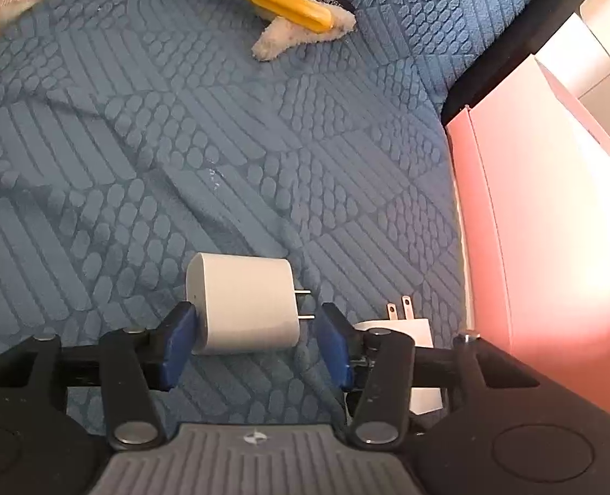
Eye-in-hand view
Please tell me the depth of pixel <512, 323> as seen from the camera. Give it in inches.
Maybe 10.0 inches.
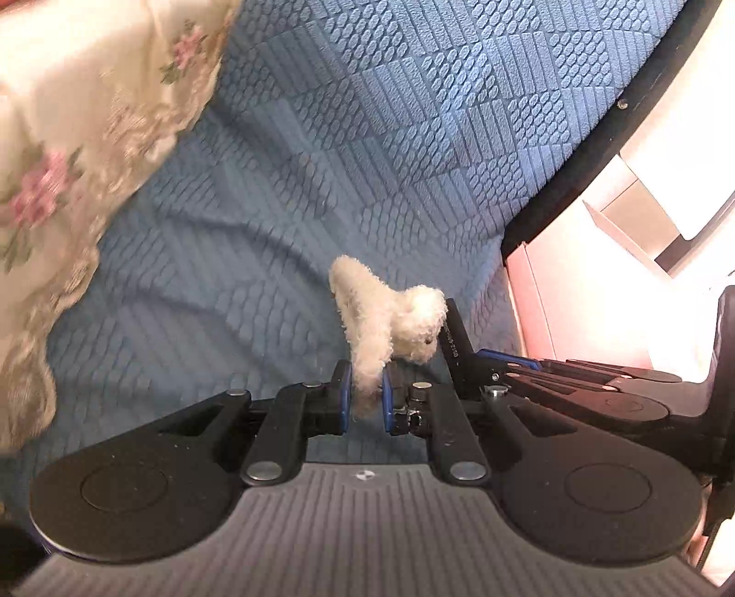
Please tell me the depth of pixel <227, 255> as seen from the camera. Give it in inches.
Maybe 8.6 inches.
